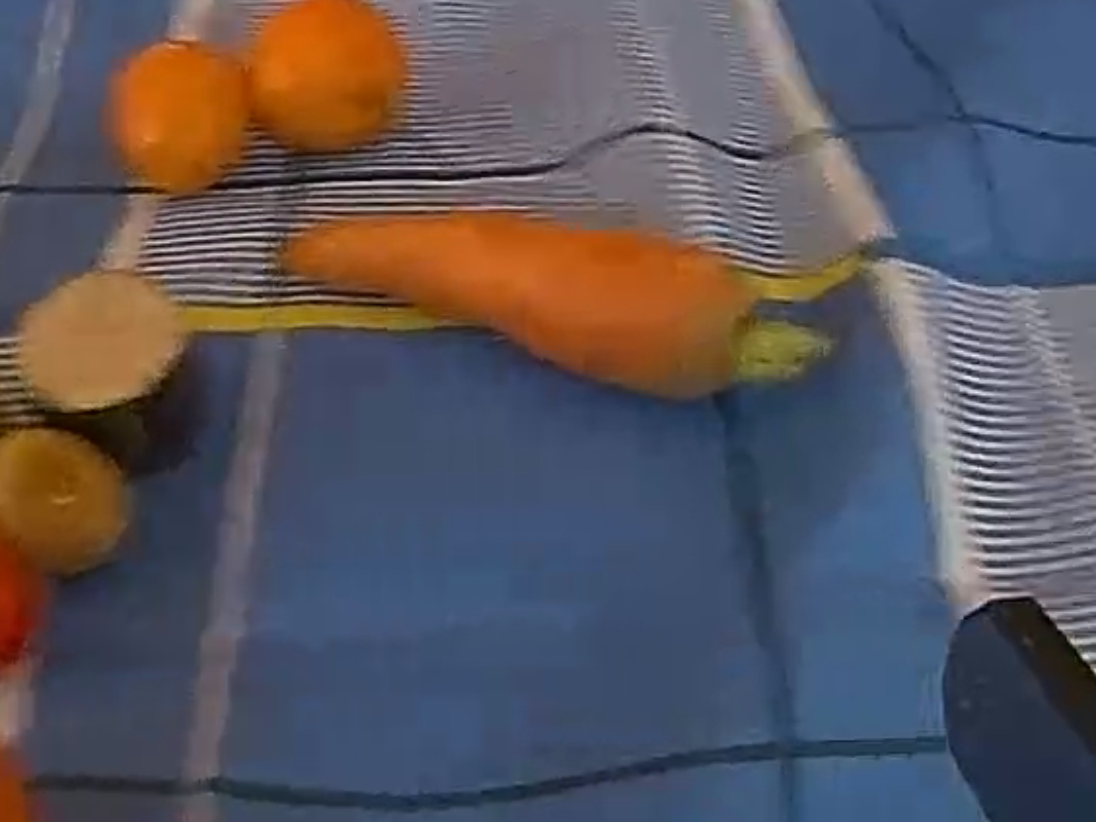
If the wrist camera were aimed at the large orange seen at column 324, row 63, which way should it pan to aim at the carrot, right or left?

Right.

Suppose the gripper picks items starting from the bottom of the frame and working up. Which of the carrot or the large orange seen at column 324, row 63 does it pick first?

The carrot.

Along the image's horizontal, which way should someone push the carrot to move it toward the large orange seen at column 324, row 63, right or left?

Left.

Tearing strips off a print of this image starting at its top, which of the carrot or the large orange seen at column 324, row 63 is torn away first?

The large orange.

